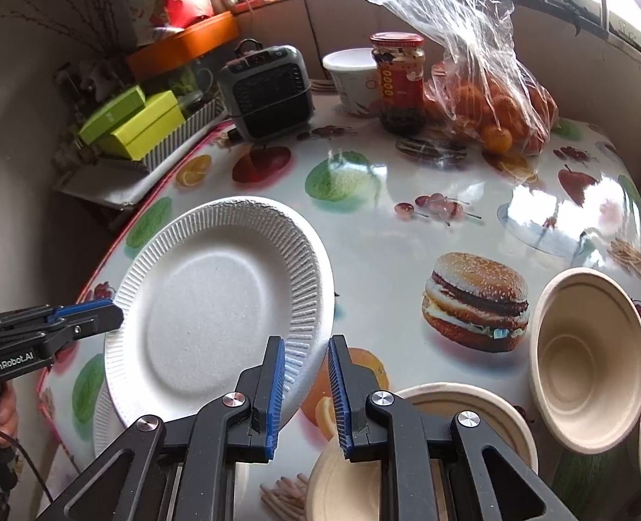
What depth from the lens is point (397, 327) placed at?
8.07 inches

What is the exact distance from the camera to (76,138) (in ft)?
1.931

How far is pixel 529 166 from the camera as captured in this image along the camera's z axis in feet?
0.906

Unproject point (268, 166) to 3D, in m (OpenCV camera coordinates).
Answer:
(-0.066, -0.124, 0.355)

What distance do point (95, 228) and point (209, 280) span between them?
1124 mm

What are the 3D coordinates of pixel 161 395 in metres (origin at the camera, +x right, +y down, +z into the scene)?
(-0.096, 0.082, 0.139)

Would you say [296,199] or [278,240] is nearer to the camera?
[278,240]

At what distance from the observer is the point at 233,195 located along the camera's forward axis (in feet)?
1.097

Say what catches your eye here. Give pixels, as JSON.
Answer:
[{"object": "crinkled clear plastic bag", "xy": [483, 82]}]

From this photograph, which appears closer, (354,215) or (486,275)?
(486,275)

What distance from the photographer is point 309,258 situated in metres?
0.143

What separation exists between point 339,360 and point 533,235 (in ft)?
0.808

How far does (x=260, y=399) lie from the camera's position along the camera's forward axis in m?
0.078

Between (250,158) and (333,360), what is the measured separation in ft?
1.140

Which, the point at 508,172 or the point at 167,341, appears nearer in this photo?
the point at 167,341

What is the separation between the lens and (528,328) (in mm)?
177

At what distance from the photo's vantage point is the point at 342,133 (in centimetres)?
36.8

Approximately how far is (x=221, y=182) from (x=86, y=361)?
0.968 feet
